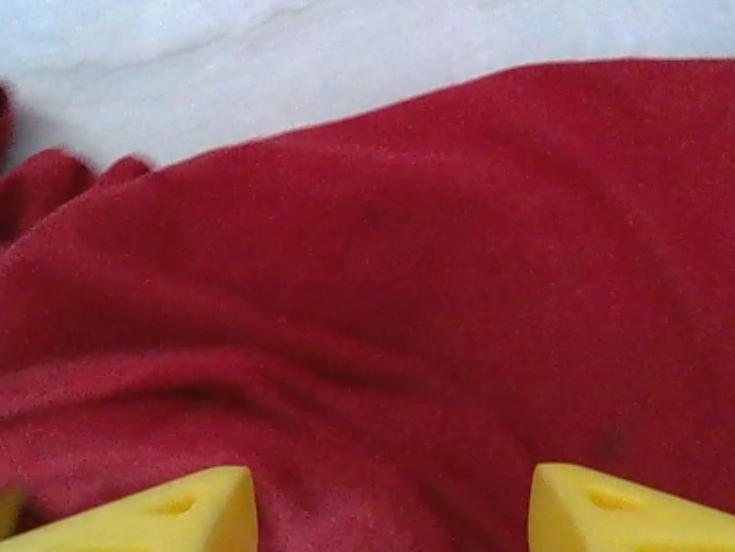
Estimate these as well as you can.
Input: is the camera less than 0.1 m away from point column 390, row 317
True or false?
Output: false
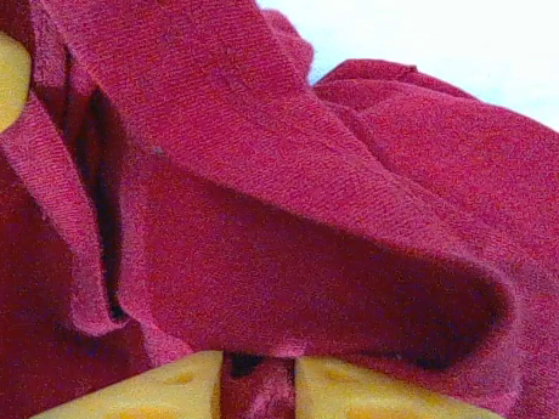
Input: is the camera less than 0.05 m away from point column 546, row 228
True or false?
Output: false
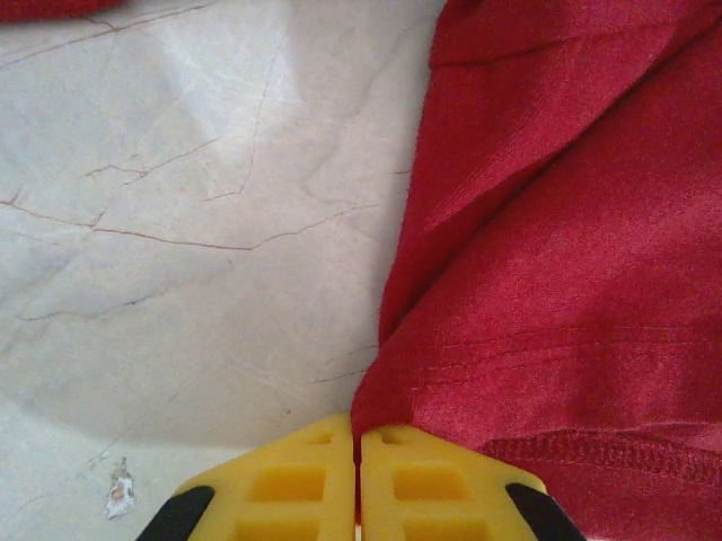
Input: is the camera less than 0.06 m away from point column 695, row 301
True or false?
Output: false
